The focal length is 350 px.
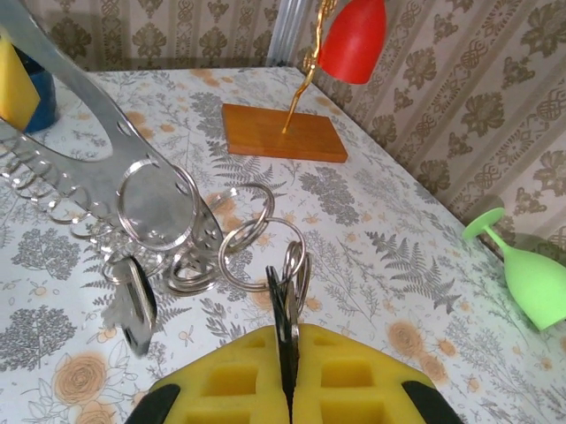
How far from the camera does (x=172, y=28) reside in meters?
0.702

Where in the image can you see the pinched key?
(283, 305)

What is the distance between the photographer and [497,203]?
0.565m

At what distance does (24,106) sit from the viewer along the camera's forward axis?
15.3 cm

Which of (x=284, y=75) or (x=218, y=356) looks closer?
(x=218, y=356)

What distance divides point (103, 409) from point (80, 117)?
16.19 inches

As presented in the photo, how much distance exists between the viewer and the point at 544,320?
0.452 m

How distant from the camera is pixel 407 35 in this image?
2.034ft

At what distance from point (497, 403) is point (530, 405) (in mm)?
46

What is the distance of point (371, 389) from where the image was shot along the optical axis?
61mm

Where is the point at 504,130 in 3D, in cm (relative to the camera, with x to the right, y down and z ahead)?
(34.0, -12.7, 53.1)

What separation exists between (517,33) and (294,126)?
36.1 centimetres

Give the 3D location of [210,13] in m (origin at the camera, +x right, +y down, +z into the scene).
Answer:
(-0.158, -0.420, 0.725)

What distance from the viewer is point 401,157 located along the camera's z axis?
69.0 cm

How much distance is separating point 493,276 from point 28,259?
2.031 ft

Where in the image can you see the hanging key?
[137, 305]

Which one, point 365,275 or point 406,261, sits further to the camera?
point 406,261

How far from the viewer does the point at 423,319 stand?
43.9 cm

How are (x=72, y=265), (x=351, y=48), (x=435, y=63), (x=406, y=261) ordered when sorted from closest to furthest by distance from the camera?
(x=72, y=265) < (x=351, y=48) < (x=406, y=261) < (x=435, y=63)
